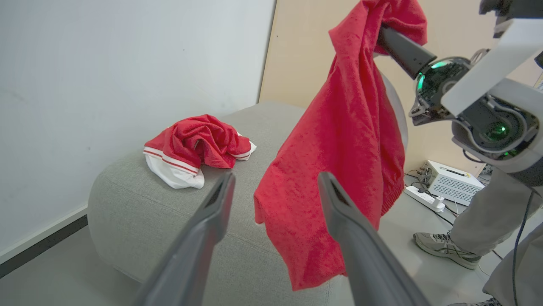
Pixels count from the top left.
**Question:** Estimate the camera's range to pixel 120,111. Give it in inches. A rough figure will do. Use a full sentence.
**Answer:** The z-distance from the camera to pixel 120,111 is 26 inches.

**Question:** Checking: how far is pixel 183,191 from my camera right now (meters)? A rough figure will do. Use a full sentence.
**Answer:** Pixel 183,191 is at a depth of 0.41 meters.

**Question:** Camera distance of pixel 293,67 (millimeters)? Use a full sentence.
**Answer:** The distance from the camera to pixel 293,67 is 1470 millimeters.

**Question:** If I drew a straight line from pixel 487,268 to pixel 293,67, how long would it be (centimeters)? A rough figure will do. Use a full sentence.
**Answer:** The straight-line distance between pixel 487,268 and pixel 293,67 is 152 centimeters.

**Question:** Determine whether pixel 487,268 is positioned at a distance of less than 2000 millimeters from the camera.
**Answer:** yep

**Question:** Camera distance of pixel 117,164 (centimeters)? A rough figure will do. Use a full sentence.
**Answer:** In camera coordinates, pixel 117,164 has a depth of 45 centimeters.

